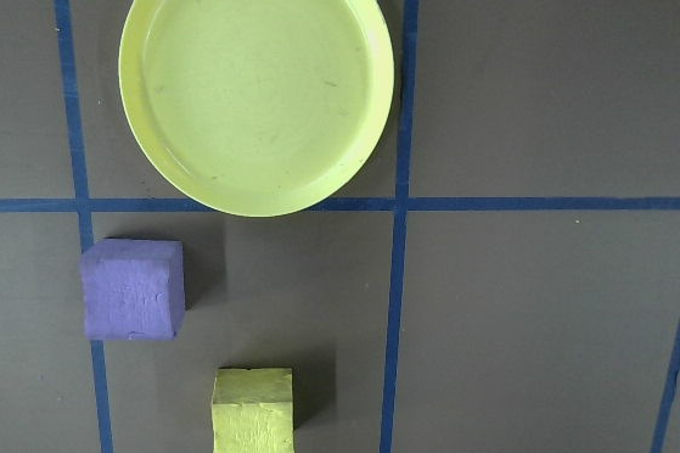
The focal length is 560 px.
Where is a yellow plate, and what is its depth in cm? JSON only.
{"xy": [257, 100], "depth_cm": 39.9}
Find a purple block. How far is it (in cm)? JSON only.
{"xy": [133, 277], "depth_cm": 37.7}
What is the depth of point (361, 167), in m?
0.416
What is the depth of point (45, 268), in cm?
43.4
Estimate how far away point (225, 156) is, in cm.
40.9
